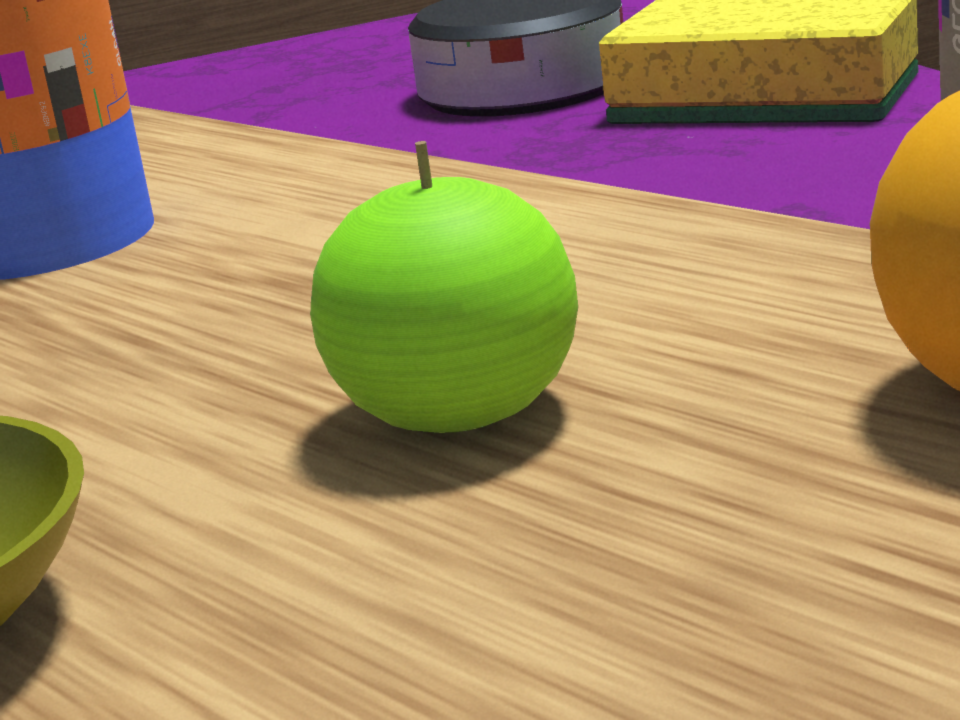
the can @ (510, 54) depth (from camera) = 63cm
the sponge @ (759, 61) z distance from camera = 58cm
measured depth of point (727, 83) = 59cm
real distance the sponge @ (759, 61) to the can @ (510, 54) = 10cm
